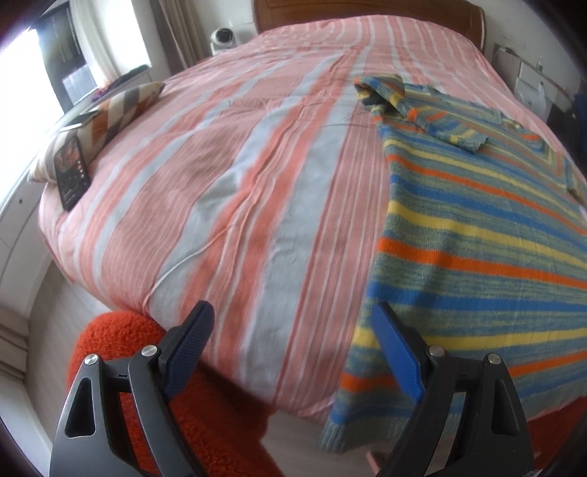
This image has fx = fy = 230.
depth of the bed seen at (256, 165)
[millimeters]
Approx. 192 mm.

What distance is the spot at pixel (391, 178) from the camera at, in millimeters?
Approx. 154 mm.

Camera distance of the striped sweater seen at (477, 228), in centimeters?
Approx. 12.5 cm.

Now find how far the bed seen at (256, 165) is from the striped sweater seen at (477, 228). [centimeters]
Approx. 18.9 cm.

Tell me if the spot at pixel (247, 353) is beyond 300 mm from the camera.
No.

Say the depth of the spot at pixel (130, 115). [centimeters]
Approx. 36.6 cm.

